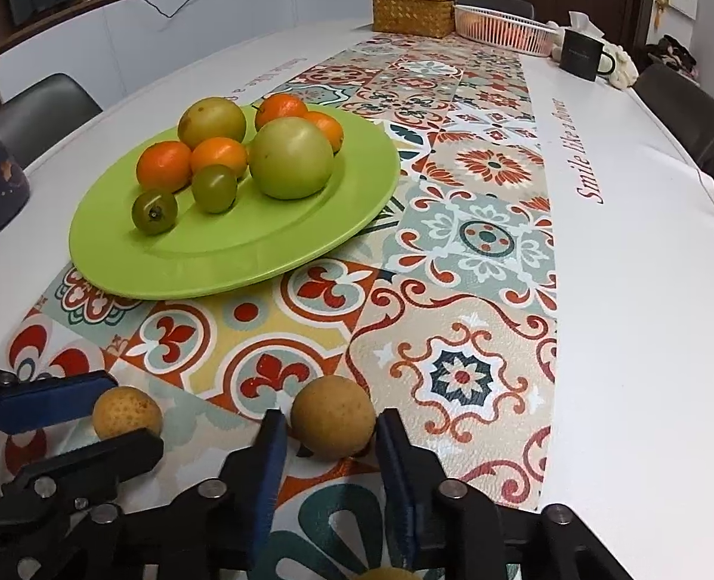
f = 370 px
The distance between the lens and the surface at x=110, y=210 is eight inches.
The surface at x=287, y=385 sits six inches from the camera.
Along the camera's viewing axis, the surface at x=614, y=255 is eight inches out.
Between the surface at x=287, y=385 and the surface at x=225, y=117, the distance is eight inches.
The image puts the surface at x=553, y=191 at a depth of nine inches.
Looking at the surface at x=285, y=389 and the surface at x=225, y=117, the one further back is the surface at x=225, y=117.
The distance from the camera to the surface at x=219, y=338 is six inches.
